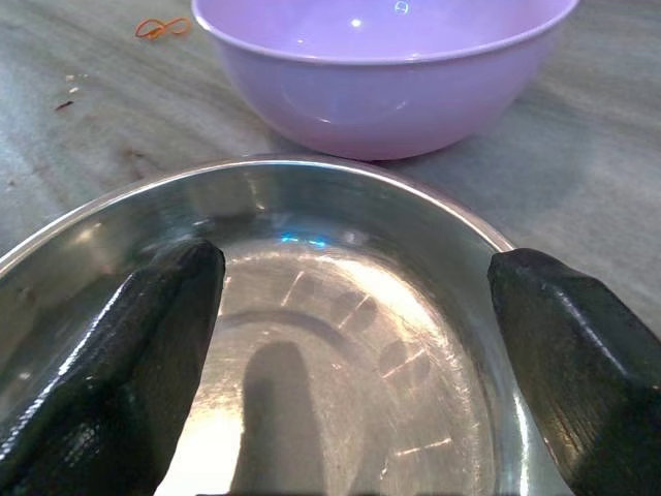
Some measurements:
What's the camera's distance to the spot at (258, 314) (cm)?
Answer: 13.3 cm
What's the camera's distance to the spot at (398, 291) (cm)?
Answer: 13.4 cm
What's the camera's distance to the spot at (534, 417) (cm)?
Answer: 7.7 cm
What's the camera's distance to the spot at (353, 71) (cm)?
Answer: 11.3 cm
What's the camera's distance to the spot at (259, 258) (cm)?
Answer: 14.7 cm
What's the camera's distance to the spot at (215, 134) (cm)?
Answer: 20.4 cm
